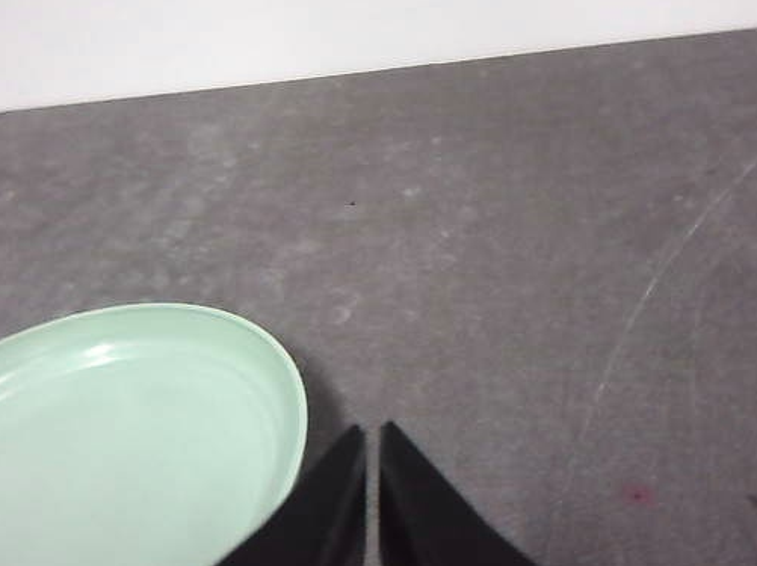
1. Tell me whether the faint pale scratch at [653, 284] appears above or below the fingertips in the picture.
In the picture, the faint pale scratch at [653, 284] is above the fingertips.
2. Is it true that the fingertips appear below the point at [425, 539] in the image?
No.
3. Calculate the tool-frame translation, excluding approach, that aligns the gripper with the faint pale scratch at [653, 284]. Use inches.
Aligning the claw with the faint pale scratch at [653, 284] in the gripper's own frame takes 5.7 in right and 2.1 in down.
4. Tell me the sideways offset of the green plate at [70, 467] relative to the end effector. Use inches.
Measured sideways from the fingers, the position of the green plate at [70, 467] is 5.0 in left.
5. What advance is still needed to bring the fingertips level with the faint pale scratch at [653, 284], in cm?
Only counting the approach direction, the faint pale scratch at [653, 284] is forward of the fingertip plane by 21.8 cm.
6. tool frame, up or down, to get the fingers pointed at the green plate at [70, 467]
In the tool frame, the vertical direction toward the green plate at [70, 467] is down.
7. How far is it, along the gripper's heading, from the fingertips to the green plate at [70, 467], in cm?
The remaining forward travel before the fingers are even with the green plate at [70, 467] is 14.1 cm.
